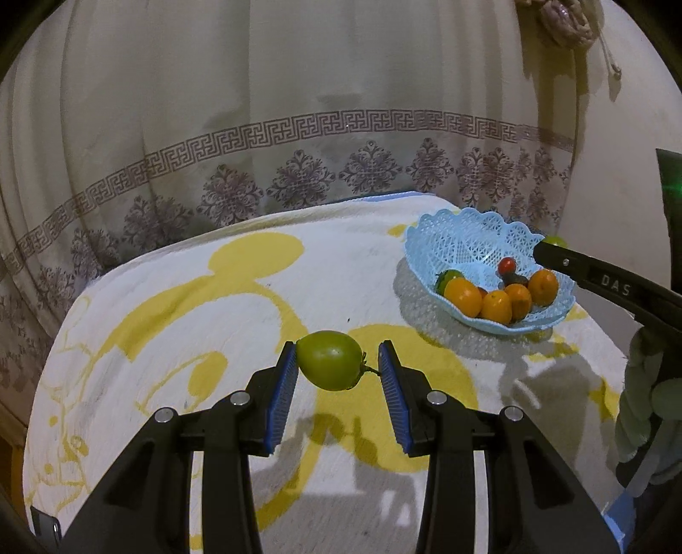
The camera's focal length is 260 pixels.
What depth does the camera see point (291, 229) at in inches? Tell me briefly.
Depth: 17.4 inches.
I'd like the distance from the camera to point (558, 234). Answer in inches. Tell me briefly.
28.8 inches from the camera.
So how far is point (434, 318) from point (291, 229) in inches? Tell me briefly.
approx 11.3 inches
What's the 3D distance point (373, 307) to point (558, 234) in inches? Tell me briefly.
About 37.4 inches, straight-line.
Pick the nearer of point (434, 318) and point (323, 494). Tell me briefly.
Point (323, 494) is nearer.
Figure out whether point (377, 216) or point (373, 307) is nearer the camera. Tell me briefly.
Going with point (373, 307).
Camera-to-point (174, 302) range in inches? Tell me briefly.
About 11.9 inches from the camera.
